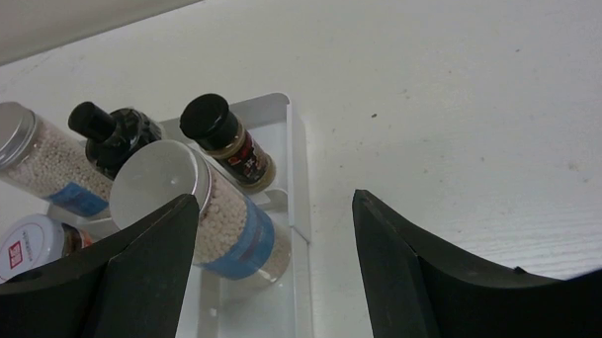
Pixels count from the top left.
Q: Quick one: fingertip distance to the blue label near (73,197)?
A: Around 26.7 cm, I'd say.
Q: left or right for the silver-capped jar near (16,146)
A: Should be left.
Q: Distance, please: fingertips to the small dark bottle near (115,134).
A: Close to 19.7 cm.
Q: In the approach direction, what's the distance between the fingertips and the silver-capped jar near (16,146)?
A: Still 10.8 cm.
